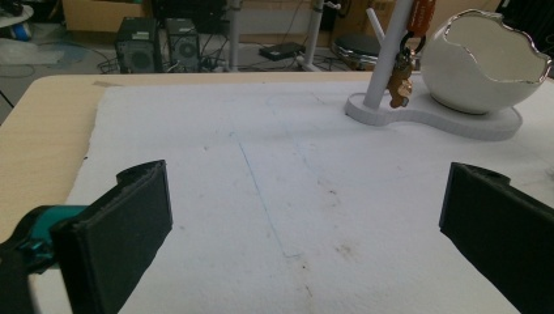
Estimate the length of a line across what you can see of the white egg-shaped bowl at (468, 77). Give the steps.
Physical size ~ 13.6 cm
Edges: (441, 103), (517, 31)
Size in pixels = sqrt((517 - 441)**2 + (103 - 31)**2) = 105 px
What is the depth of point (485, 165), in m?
0.299
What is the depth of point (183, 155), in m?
0.252
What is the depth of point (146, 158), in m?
0.242
